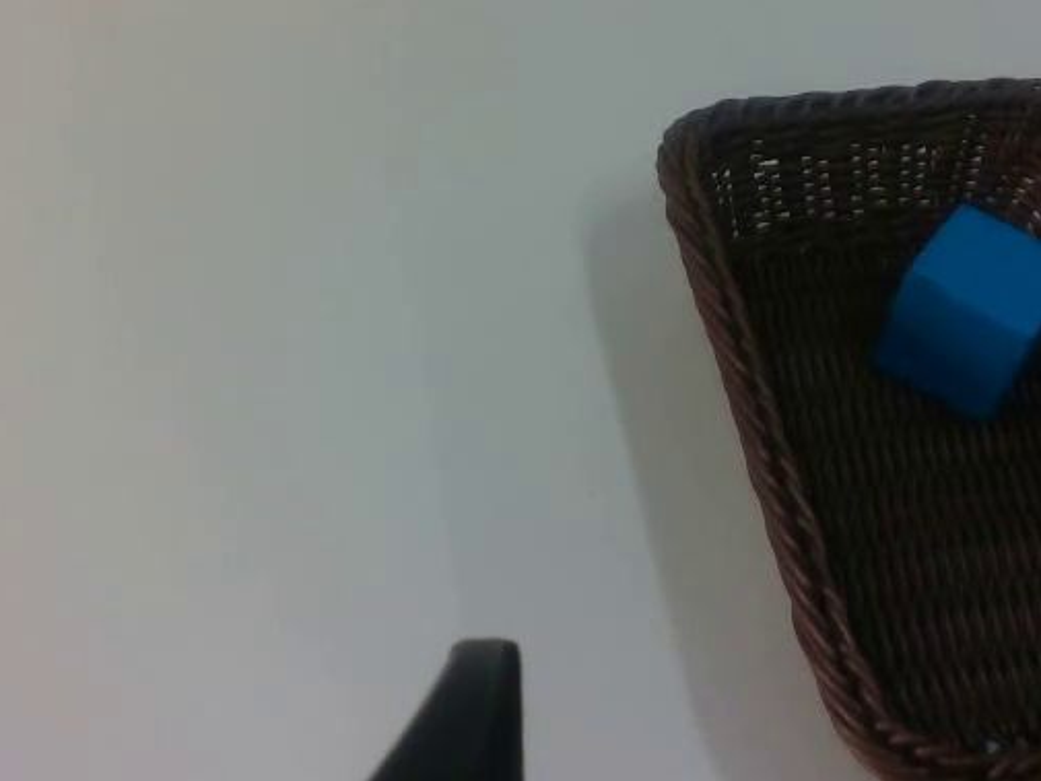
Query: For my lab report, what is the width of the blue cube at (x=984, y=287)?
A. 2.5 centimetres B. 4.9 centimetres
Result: B
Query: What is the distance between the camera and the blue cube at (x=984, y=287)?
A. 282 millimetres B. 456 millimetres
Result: B
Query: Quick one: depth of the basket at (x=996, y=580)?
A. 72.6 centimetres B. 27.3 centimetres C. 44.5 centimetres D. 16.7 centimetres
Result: C
